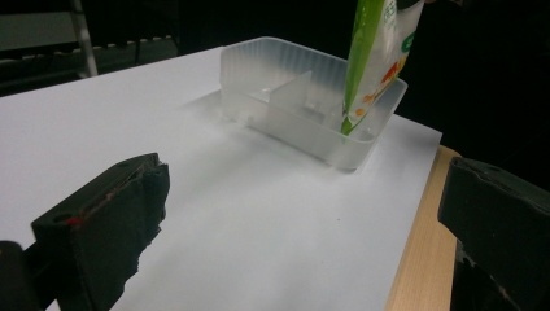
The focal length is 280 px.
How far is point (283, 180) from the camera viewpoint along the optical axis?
32.2 centimetres

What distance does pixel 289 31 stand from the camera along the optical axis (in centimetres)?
103.8

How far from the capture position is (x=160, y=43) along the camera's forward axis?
236.2 cm

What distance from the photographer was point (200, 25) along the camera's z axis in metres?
1.386

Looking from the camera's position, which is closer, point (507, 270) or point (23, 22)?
point (507, 270)

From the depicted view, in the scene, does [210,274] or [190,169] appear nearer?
[210,274]

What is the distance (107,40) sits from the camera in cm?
206.7

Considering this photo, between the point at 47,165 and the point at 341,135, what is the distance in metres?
0.312

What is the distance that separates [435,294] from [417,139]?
0.264 m

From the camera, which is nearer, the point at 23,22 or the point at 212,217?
the point at 212,217

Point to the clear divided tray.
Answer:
(305, 108)

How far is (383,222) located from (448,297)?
0.083 metres

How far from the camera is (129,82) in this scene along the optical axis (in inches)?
17.54

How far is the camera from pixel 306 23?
0.971m

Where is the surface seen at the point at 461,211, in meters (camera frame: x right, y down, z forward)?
(0.048, 0.015, 0.071)

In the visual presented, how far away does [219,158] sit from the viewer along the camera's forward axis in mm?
334

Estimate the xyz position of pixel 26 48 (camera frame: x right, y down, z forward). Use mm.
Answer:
(-1229, -531, 1388)

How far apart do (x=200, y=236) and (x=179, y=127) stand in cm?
17.5
